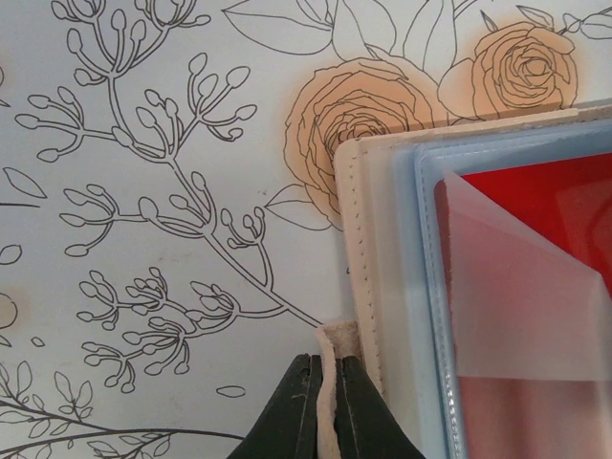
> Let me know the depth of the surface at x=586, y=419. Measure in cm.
8.9
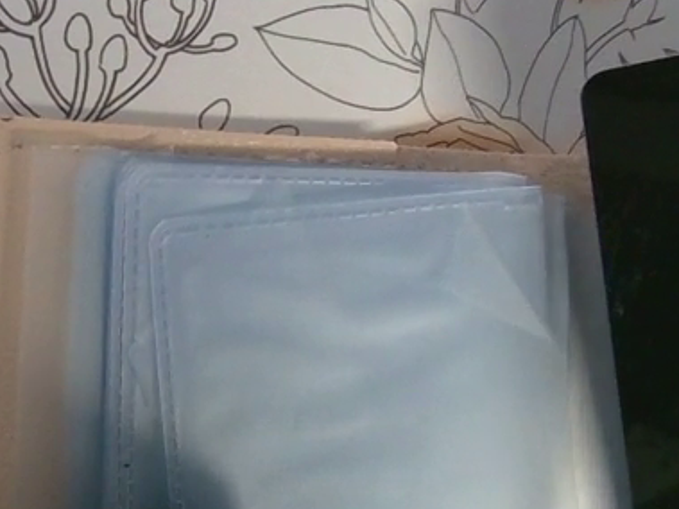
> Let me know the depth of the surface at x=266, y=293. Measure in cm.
9.8
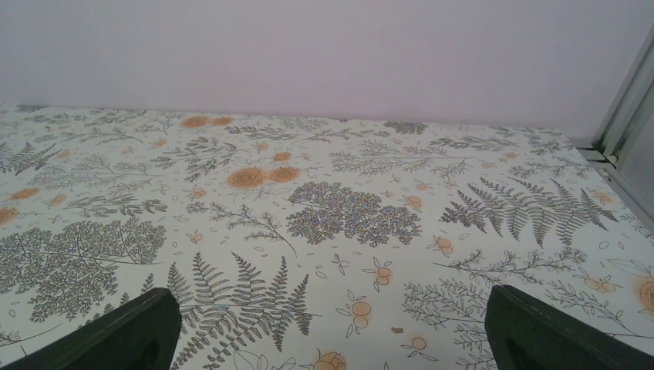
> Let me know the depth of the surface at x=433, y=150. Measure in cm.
39.8
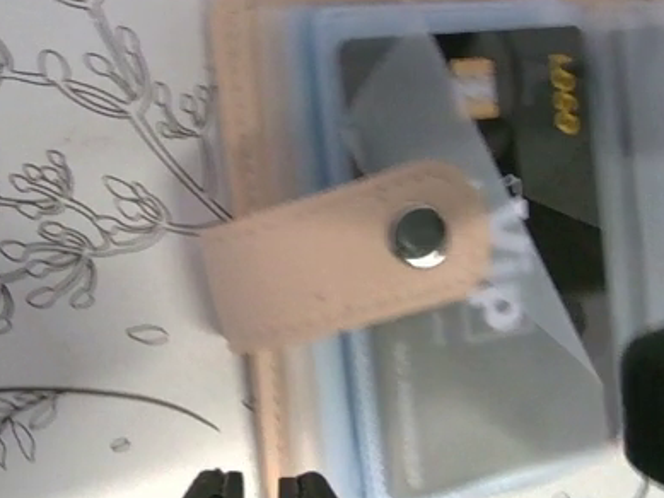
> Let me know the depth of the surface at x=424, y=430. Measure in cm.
14.1
